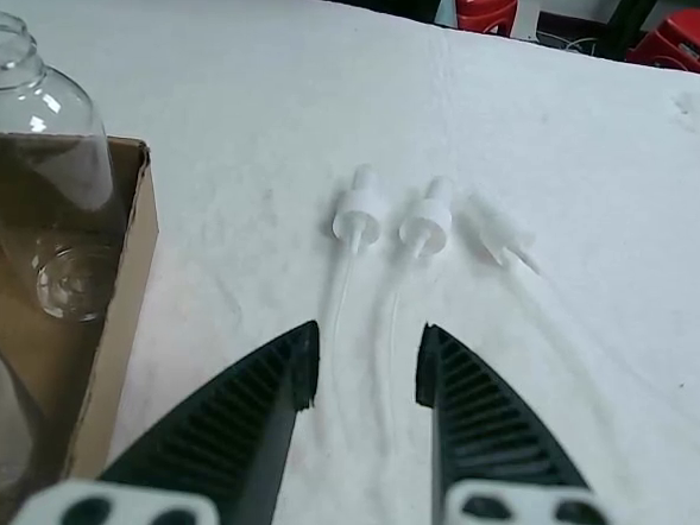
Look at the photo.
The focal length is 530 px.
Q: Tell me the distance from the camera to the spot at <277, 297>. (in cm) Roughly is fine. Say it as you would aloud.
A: twenty-four centimetres
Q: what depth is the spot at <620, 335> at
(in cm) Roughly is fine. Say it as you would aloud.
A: twenty-six centimetres
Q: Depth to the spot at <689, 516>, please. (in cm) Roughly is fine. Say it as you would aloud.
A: twenty-one centimetres
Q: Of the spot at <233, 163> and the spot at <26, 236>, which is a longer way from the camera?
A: the spot at <233, 163>
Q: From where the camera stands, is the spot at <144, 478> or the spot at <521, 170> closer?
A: the spot at <144, 478>
